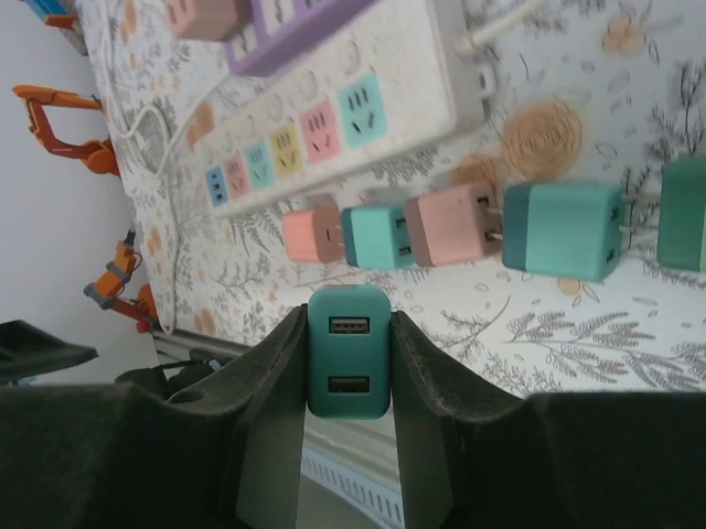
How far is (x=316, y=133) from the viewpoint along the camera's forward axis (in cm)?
28.5

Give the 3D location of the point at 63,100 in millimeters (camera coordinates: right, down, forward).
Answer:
(-509, -283, 748)

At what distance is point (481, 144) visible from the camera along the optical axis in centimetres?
23.3

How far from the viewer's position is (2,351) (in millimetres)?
245

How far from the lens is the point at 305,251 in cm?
33.3

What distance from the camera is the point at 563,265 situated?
0.618 feet

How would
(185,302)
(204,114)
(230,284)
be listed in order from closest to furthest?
(204,114), (230,284), (185,302)

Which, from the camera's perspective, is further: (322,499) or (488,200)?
(322,499)

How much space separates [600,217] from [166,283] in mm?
660

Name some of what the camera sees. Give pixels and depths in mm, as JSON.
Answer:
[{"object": "teal plug", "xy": [350, 353], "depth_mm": 130}]

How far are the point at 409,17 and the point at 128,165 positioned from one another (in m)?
0.623

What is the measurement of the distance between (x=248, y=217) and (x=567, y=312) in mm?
318

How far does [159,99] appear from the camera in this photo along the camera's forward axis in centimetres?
54.1

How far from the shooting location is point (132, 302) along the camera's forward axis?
2.670 feet

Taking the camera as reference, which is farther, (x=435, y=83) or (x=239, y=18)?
(x=239, y=18)

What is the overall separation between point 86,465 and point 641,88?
0.216 metres

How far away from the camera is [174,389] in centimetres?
53.0

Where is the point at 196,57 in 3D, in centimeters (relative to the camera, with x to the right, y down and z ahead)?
(-16.3, -21.1, 44.3)
